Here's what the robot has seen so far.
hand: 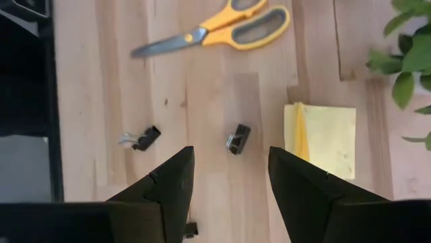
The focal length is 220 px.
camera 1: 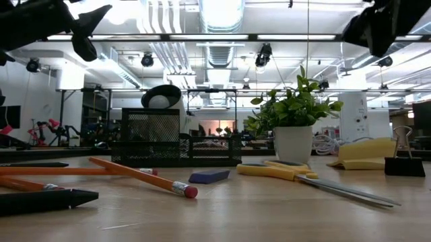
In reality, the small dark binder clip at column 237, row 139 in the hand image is 20mm wide.
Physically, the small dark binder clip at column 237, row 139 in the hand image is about 35mm in length.
